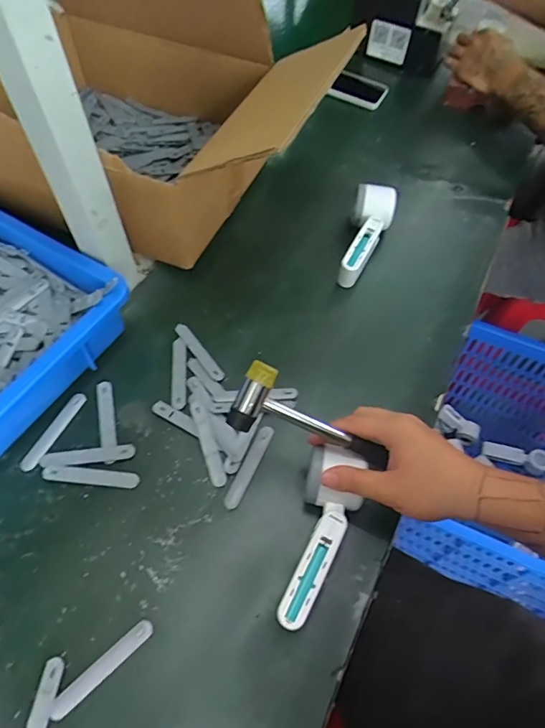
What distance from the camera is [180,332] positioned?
57.4 cm

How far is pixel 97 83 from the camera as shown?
75.9cm

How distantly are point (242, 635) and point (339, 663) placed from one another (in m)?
0.088

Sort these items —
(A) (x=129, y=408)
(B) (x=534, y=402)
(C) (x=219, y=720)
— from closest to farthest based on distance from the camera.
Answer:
1. (C) (x=219, y=720)
2. (A) (x=129, y=408)
3. (B) (x=534, y=402)

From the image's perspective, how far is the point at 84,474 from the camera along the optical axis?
1.573ft

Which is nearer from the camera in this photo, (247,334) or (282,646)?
(282,646)

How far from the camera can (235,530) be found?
459 mm

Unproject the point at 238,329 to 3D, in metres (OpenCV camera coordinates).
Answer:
(-0.043, -0.044, 0.583)

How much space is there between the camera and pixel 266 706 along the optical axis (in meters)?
0.388

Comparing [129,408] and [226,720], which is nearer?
[226,720]

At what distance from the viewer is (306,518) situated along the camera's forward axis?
1.525 feet

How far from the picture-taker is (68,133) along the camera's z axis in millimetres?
407

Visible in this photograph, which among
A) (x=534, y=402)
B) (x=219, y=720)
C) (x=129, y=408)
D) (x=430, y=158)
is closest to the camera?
(x=219, y=720)

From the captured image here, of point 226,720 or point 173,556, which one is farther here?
point 173,556

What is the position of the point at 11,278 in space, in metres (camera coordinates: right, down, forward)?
(-0.308, -0.100, 0.548)

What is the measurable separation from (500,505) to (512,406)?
3.128 ft

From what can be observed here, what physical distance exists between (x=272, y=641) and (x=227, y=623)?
42 millimetres

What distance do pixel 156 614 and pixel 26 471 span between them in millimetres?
198

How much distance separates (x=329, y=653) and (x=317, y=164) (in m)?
0.704

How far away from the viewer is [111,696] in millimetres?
385

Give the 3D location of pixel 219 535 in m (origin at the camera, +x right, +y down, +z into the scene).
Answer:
(-0.052, 0.169, 0.457)

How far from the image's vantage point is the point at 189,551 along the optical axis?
0.448m

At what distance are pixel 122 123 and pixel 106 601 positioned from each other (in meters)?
0.659
